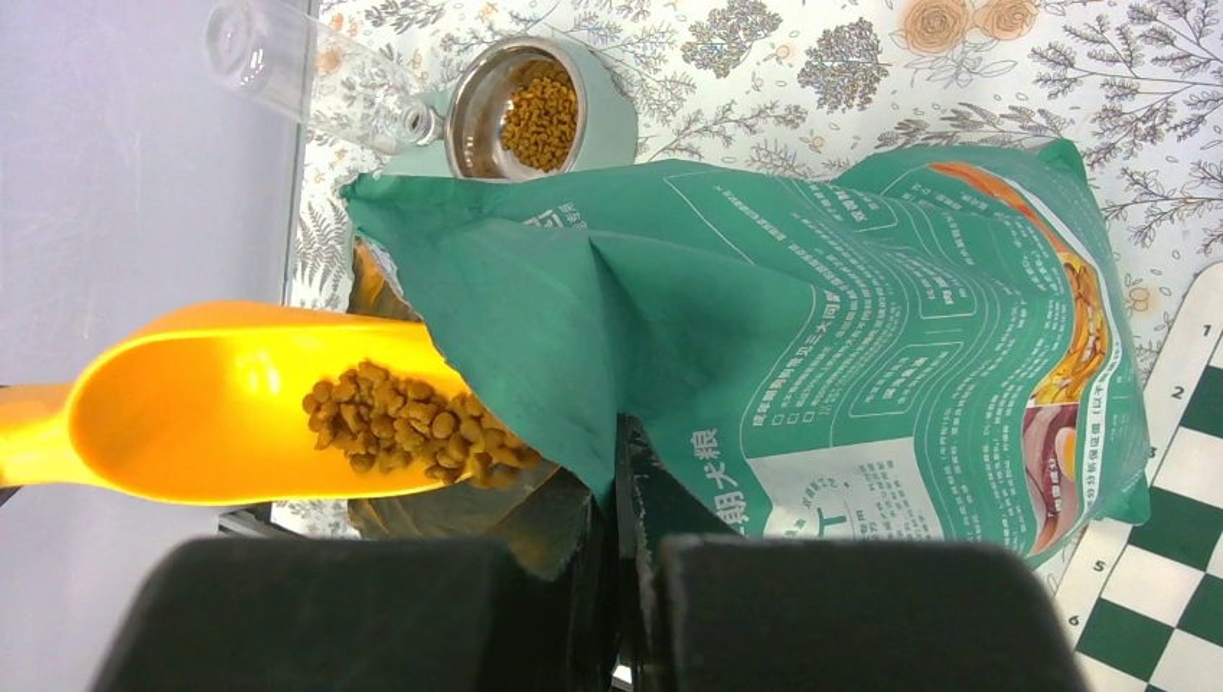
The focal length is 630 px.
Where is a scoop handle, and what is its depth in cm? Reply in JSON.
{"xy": [39, 460], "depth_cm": 16.1}
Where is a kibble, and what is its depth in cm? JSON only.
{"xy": [380, 414], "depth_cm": 18.1}
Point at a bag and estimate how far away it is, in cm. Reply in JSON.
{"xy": [855, 335], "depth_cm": 17.2}
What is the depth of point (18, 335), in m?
0.557
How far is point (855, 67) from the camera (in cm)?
42.7
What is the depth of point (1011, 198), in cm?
24.7
